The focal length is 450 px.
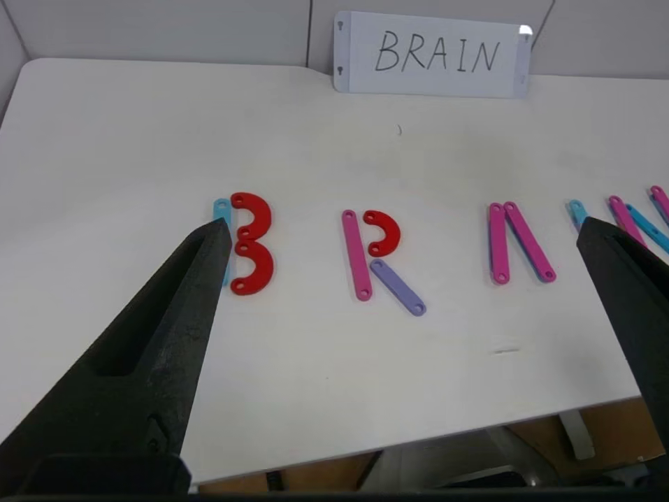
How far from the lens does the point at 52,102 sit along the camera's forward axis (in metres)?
0.624

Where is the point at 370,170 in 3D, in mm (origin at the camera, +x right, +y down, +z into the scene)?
(50, -109, 613)

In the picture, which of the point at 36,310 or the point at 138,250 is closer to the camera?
the point at 36,310

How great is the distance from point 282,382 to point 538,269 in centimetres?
33.5

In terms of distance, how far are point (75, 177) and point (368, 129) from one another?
0.382 m

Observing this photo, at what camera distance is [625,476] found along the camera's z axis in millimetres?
497

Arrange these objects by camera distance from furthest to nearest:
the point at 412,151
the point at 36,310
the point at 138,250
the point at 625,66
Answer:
the point at 625,66 > the point at 412,151 > the point at 138,250 > the point at 36,310

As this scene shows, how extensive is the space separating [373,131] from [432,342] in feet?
1.079

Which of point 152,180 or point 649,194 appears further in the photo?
point 649,194

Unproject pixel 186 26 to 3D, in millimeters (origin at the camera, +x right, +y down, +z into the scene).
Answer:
(-207, -317, 649)

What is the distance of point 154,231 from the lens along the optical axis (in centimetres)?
52.8

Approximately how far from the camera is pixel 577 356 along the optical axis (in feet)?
1.605

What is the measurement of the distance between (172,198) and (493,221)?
15.83 inches

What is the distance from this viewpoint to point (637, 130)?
73.6 cm

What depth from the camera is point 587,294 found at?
53.6cm

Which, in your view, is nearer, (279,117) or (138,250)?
(138,250)

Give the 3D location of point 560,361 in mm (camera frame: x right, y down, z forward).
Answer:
(253, 124, 484)

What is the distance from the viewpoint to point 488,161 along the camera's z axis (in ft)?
2.139

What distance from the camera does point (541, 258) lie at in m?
0.549

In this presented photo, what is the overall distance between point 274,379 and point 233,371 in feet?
0.133

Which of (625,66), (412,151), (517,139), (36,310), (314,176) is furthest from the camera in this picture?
(625,66)

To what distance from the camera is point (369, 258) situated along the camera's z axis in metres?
0.536

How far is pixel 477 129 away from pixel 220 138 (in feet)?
1.259
